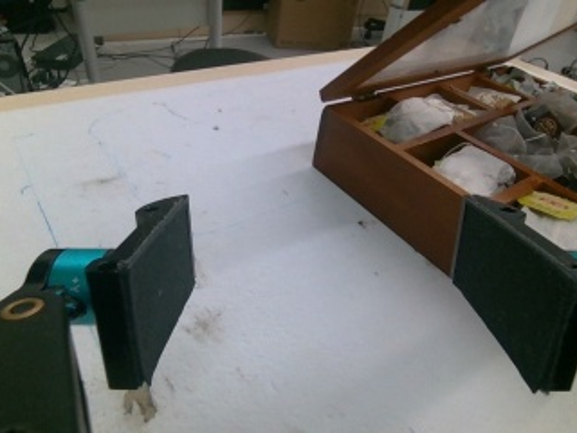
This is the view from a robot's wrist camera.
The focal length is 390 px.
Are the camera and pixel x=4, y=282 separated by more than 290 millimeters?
Nope.

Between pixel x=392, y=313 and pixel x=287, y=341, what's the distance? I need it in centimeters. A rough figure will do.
Approximately 6 centimeters.

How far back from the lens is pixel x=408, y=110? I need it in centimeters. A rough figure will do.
Approximately 28 centimeters.

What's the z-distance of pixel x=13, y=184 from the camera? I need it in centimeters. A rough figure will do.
Approximately 25 centimeters.

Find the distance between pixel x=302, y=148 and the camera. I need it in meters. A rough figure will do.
Approximately 0.33 meters.

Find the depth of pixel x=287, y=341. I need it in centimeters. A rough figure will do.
Approximately 19 centimeters.

